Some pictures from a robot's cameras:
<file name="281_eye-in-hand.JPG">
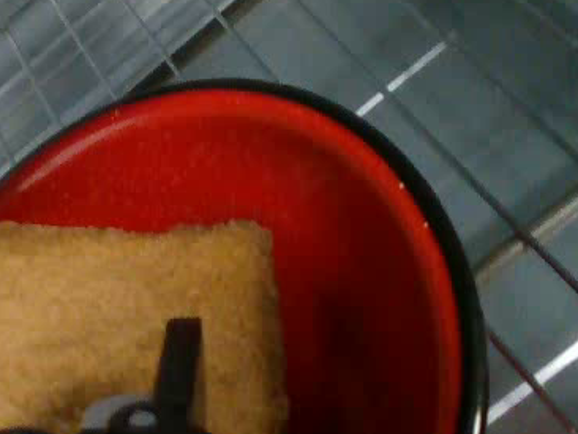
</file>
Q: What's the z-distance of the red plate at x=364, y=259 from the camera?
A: 21.3 centimetres
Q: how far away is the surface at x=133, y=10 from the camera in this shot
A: 36.8 centimetres
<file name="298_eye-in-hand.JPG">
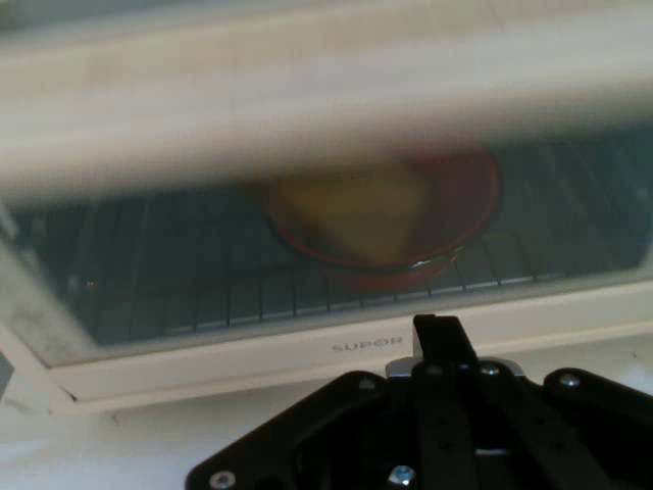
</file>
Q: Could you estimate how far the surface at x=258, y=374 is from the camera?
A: 40.7 centimetres
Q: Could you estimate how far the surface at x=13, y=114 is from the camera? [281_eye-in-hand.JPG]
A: 37.8 centimetres
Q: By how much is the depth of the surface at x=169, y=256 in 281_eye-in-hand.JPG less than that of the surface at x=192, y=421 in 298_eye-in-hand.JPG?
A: 16.4 centimetres
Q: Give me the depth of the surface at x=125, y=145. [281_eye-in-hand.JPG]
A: 24.4 centimetres
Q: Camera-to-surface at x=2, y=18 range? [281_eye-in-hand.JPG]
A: 39.0 centimetres
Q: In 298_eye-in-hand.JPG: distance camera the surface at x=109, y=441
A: 40.2 centimetres
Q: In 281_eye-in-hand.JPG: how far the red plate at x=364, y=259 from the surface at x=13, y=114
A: 21.5 centimetres
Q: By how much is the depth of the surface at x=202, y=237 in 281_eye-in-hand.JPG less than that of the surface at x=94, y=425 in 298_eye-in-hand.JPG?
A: 16.5 centimetres
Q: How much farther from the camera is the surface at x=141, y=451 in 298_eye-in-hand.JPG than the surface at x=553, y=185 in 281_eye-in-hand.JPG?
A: 11.4 centimetres
